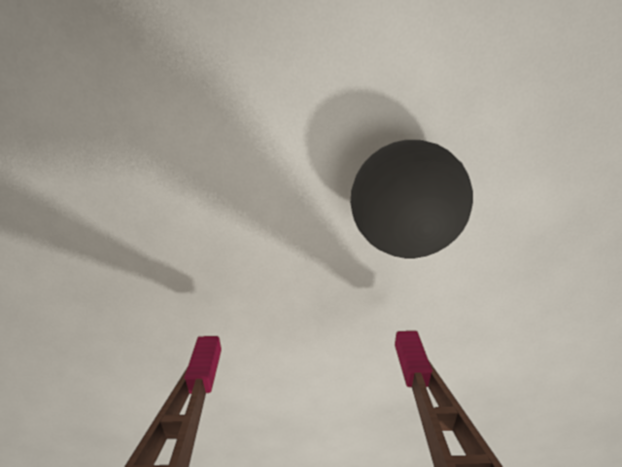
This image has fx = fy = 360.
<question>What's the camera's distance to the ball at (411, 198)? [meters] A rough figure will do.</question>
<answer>0.08 m</answer>
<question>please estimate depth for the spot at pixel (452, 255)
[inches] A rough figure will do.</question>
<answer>5 in</answer>
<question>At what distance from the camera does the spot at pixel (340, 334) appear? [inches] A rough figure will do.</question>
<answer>6 in</answer>
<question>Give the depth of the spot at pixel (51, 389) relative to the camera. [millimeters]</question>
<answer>164 mm</answer>
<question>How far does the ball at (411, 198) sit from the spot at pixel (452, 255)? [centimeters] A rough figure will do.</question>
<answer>6 cm</answer>
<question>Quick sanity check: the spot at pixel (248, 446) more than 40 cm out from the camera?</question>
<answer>no</answer>
